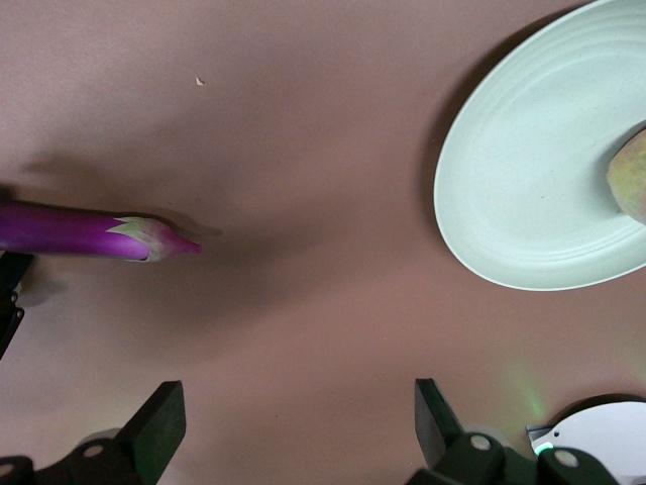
<question>If the robot grabbed at the view's centre and missed the plate at [528, 212], which way should the next attempt move, right or left?</question>
<answer>Right</answer>
<question>On which side of the mottled pink-and-green fruit at [627, 172], left or right as the camera sees it, should a brace go so it doesn't tip when the gripper pushes it sideways?</question>
<answer>Right</answer>
<question>Would you need to subtract from the mottled pink-and-green fruit at [627, 172]'s x-coordinate to reach the centre's x?</question>
<answer>Yes</answer>
